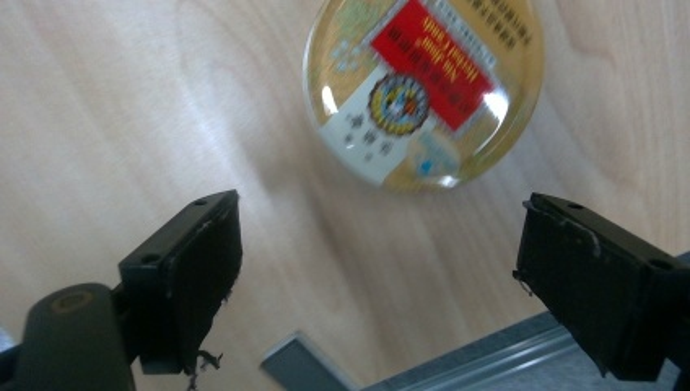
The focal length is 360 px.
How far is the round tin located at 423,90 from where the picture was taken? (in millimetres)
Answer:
103 millimetres
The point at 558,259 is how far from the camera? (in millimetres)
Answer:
79 millimetres
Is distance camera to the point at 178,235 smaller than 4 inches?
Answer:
yes
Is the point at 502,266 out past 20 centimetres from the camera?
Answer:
no
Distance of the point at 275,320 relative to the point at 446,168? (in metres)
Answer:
0.093 metres
